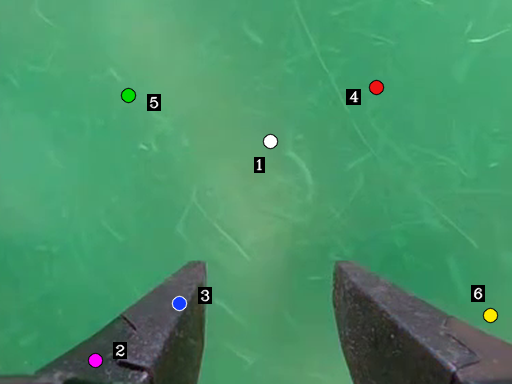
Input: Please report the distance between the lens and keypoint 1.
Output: 23.3cm
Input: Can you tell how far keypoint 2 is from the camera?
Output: 6.0cm
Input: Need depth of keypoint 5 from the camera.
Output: 26.0cm
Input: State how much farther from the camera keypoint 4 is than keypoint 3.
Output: 14.3cm
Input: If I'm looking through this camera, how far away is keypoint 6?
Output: 19.7cm
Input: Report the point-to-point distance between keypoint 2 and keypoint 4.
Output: 19.6cm
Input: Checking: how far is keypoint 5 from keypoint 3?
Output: 20.6cm
